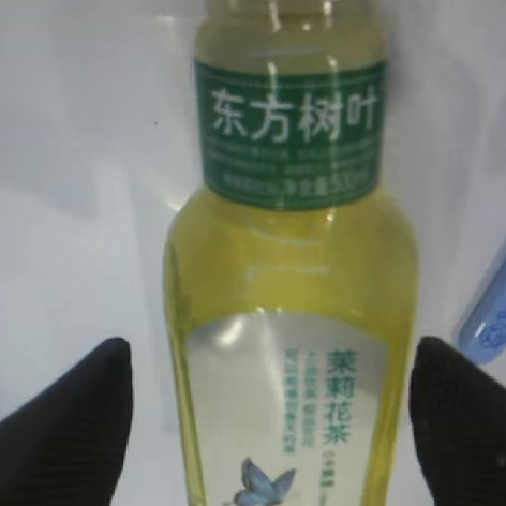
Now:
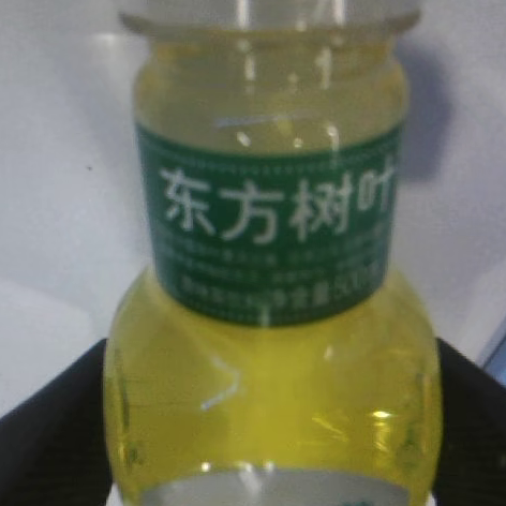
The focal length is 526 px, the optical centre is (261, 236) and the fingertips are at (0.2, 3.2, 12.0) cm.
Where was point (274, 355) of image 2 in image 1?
[286, 232]
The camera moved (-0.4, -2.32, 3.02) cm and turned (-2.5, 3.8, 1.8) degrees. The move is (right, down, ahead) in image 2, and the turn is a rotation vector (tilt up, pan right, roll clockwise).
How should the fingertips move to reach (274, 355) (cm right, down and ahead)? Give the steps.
Same point in image 1: (286, 232)
Lens distortion: small
With the camera's turn undone = (286, 232) rotated by (2.5, -3.8, -1.8) degrees = (251, 209)
Disparity in y = 209 − 355 = -146 px
Pixels from centre = 209 − 236 = -27 px
Depth = (focal length × move down − pixels from centre × move ahead) ÷ disparity = (526 × (-2.32) − (-27) × 3.02) ÷ (-146) = (-1220.32 − (-81.54)) ÷ (-146) = -1138.78 ÷ (-146) = 7.8 cm
Right of the camera = (x − centre x) × depth ÷ focal length = (274 − 261) × 7.8 ÷ 526 = 0.2 cm
Down from the camera = (y − centre y) × depth ÷ focal length = (355 − 236) × 7.8 ÷ 526 = 1.8 cm
From the fingertips = (right, down, depth) − fingertips = (0.2, 1.8, 7.8) − (0.2, 3.2, 12.0) = (0.0, -1.4, -4.2) cm
If I closed now, would that point be between the fingertips? no
